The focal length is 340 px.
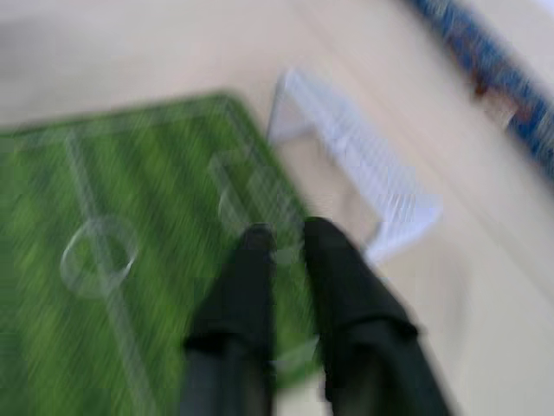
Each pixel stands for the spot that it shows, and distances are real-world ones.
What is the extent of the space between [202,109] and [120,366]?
0.607 feet

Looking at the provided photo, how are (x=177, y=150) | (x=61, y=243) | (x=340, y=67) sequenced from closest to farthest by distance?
1. (x=61, y=243)
2. (x=177, y=150)
3. (x=340, y=67)

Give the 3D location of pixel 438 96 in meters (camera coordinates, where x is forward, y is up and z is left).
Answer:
(0.330, 0.108, -0.162)

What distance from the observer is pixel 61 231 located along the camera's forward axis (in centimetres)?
19.0

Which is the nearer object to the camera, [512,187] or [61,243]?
[61,243]

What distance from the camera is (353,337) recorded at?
0.061 m

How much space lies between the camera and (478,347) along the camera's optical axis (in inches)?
7.66

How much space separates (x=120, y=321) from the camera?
0.557ft

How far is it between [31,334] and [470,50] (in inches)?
16.98

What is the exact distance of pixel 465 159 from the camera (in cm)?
28.6

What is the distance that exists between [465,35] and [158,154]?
13.34 inches

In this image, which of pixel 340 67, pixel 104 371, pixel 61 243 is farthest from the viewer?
pixel 340 67

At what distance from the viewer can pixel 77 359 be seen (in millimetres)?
158

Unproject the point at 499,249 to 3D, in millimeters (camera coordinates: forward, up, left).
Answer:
(237, -29, -159)

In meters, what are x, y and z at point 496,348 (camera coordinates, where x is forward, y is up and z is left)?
(0.196, -0.082, -0.130)

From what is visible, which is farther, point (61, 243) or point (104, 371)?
point (61, 243)

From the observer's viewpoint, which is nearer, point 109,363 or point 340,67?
point 109,363

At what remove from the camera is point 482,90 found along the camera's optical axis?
1.096 ft

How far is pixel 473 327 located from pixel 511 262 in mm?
64

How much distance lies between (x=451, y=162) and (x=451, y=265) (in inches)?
3.95

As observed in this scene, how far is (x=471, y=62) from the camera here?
34.6 cm

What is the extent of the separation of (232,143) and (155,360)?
5.94 inches

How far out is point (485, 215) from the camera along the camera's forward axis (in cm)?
25.3
